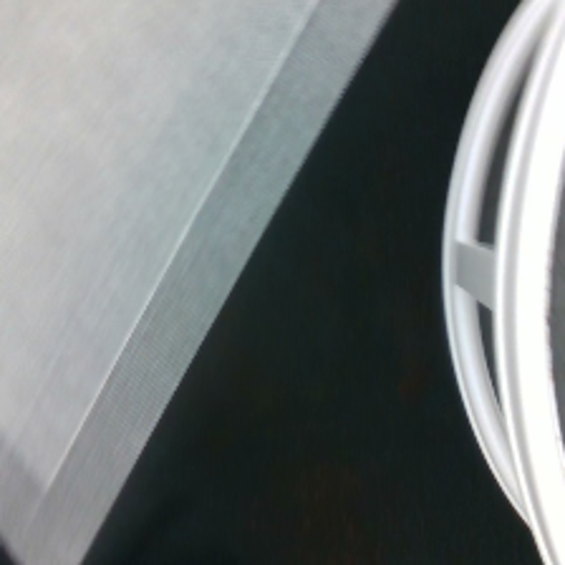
[INFO] distance camera to point <41, 92>: 44.8 cm.
[INFO] camera-to-point <450, 344> distance: 42.1 cm.
[INFO] range point <407, 278> to point <39, 427>: 27.5 cm.
[INFO] far object point <548, 465> vs point <407, 278>: Point <407, 278>.
[INFO] direct distance point <548, 465>–point <41, 92>: 36.9 cm.
[INFO] 3D dist point <61, 389> to point <450, 344>: 27.8 cm.
